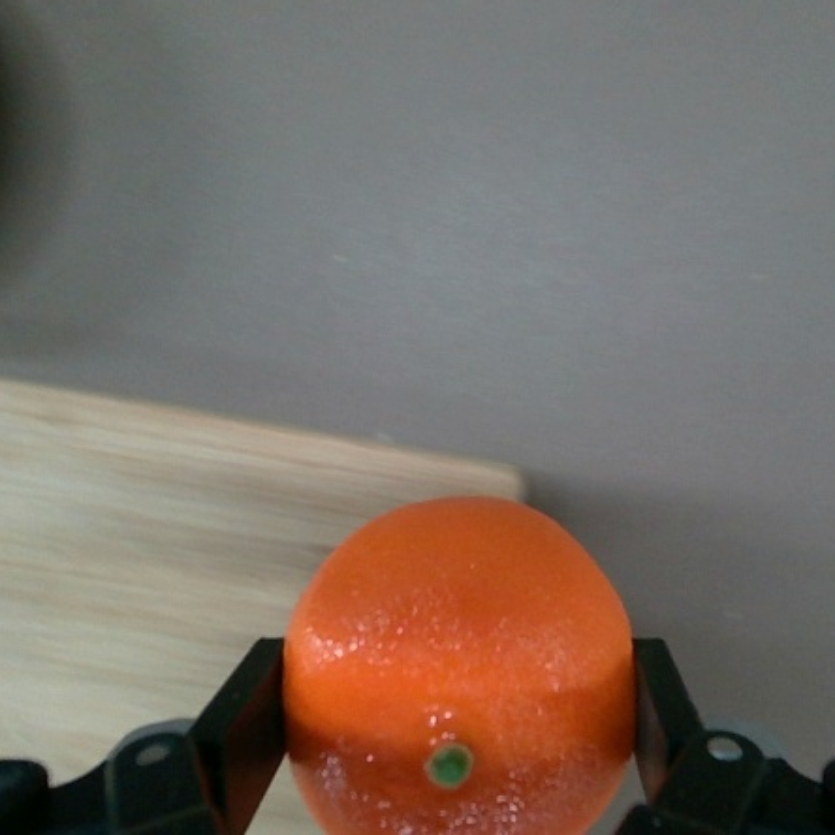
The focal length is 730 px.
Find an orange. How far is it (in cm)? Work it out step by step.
Location: (459, 657)
Opposite edges: (284, 665), (632, 665)
Apparent span = 632 − 284 = 348 px
Real span ≈ 6.8 cm
Depth = focal length × real span ÷ apparent span = 730 × 6.8 ÷ 348 = 14.3 cm
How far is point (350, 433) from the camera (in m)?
0.251
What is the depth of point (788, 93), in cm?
25.4
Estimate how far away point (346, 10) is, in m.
0.250
